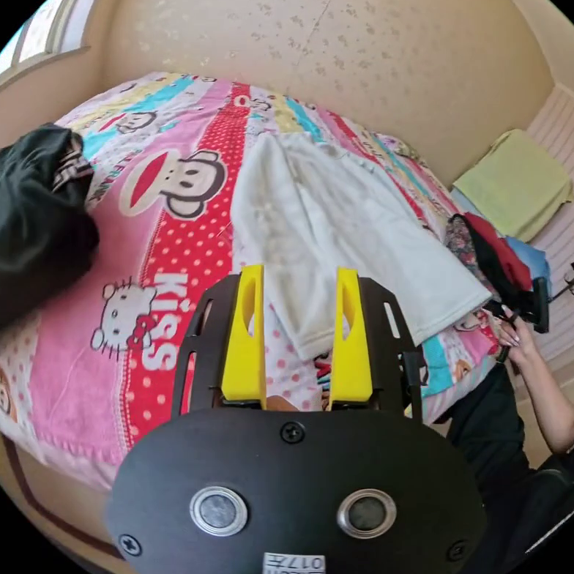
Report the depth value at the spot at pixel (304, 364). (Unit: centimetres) 21.7 centimetres.
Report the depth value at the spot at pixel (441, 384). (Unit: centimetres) 26.2 centimetres.
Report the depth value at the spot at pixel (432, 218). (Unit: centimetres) 68.4 centimetres.
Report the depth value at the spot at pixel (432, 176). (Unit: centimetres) 122.8 centimetres.
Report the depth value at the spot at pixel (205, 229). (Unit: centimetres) 28.1 centimetres.
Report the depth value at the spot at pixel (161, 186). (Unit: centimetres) 29.5 centimetres.
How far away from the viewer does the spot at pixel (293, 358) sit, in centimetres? 21.7 centimetres.
